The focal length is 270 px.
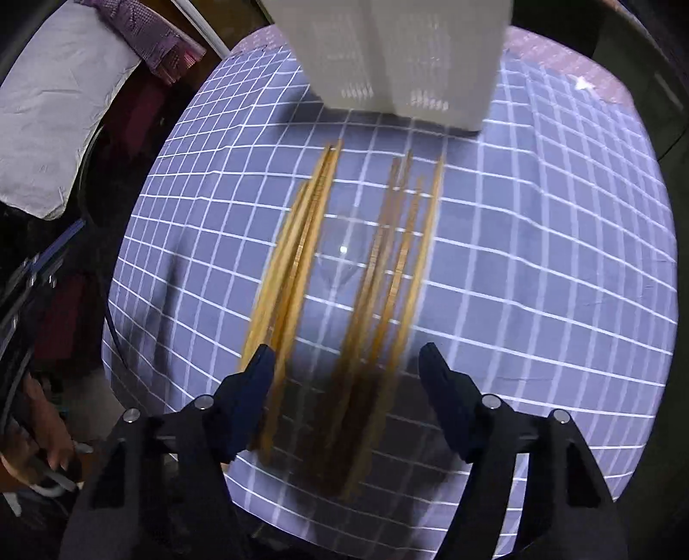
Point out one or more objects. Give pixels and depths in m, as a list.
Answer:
- chopsticks (302,259): 0.177 m

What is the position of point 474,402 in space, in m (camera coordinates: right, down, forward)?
(0.044, 0.039, 0.074)

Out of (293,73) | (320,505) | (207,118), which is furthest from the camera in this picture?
(207,118)

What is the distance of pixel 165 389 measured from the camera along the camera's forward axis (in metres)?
0.20

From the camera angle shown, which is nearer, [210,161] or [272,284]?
[272,284]

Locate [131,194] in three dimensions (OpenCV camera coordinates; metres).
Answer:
(-1.295, -0.554, 1.180)

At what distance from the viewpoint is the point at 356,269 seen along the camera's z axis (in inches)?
6.65

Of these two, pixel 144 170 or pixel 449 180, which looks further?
pixel 144 170

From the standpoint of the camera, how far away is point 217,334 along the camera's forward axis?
192 millimetres

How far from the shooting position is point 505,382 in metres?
0.13

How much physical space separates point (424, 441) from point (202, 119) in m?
0.39

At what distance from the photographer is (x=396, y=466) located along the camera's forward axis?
0.471 feet

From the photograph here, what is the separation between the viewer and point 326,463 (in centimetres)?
15.5

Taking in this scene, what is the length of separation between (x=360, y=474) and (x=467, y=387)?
12.0cm

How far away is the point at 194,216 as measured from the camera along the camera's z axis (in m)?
0.22

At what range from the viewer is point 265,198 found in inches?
7.75

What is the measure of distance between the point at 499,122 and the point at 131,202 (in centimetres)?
184.8

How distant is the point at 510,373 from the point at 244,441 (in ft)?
0.49
